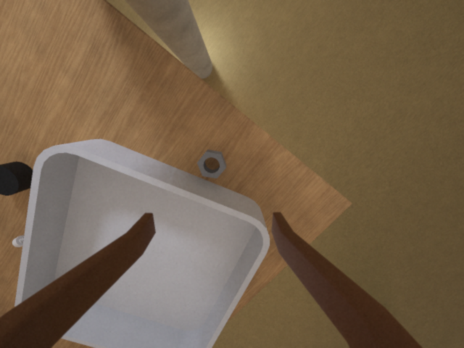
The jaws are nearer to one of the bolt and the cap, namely the cap.
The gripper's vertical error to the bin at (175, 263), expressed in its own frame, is 15.9 centimeters down.
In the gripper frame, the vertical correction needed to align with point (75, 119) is 5.9 centimeters up.
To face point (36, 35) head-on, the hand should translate 20.4 centimeters to the left and 14.9 centimeters up.
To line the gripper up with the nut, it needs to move 1.6 centimeters to the left.
